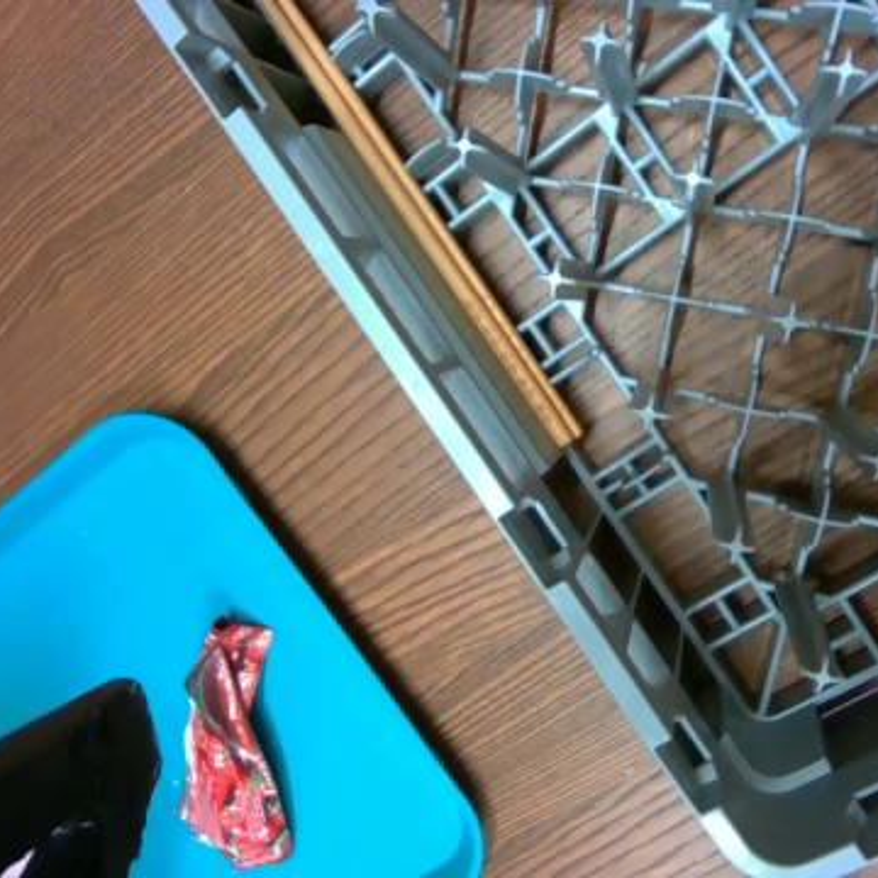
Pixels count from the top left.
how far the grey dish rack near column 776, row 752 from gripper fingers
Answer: 26.2 centimeters, roughly.
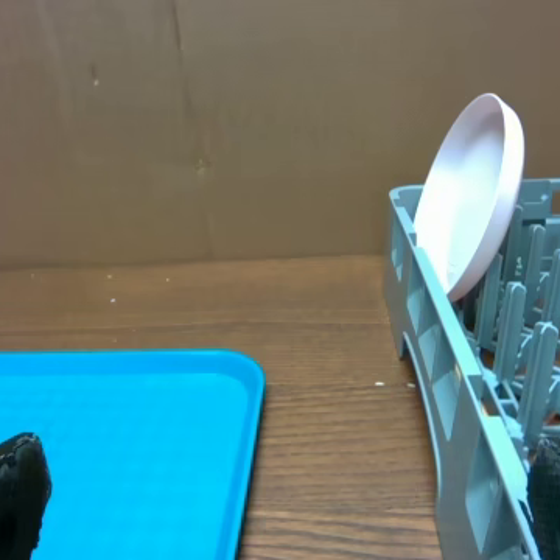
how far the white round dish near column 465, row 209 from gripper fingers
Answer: 41.5 centimeters, roughly.
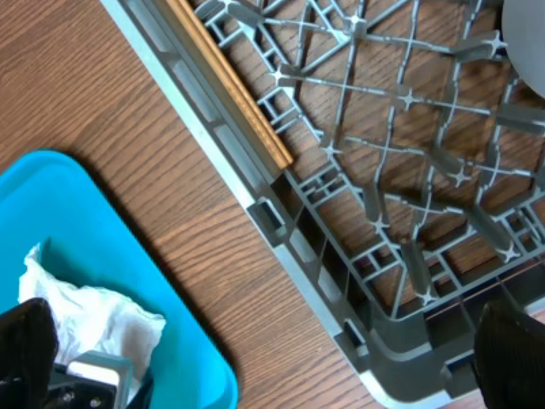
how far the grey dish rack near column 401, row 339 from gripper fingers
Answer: 26.2 centimeters, roughly.
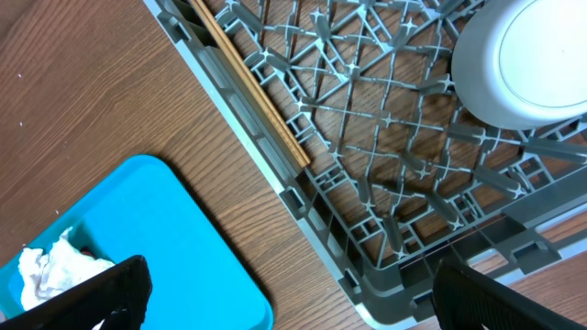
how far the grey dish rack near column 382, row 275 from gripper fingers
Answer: 27.6 centimeters, roughly.
